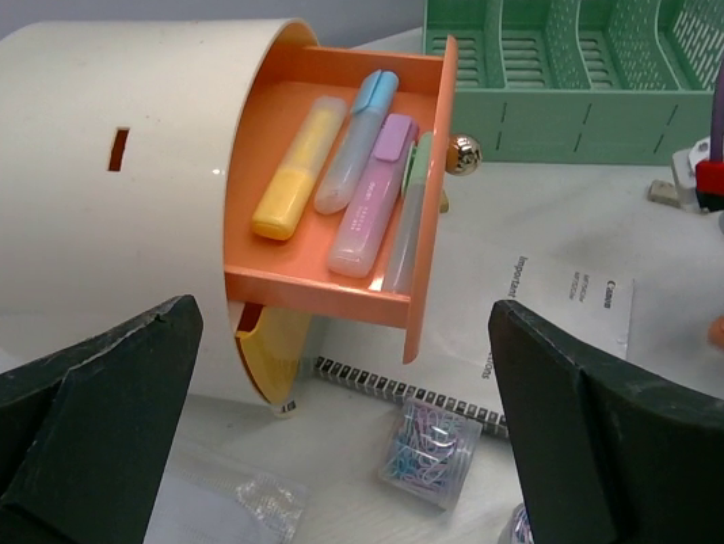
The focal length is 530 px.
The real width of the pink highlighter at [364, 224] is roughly 22 millimetres.
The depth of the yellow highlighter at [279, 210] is 276 millimetres.
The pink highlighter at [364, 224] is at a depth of 274 millimetres.
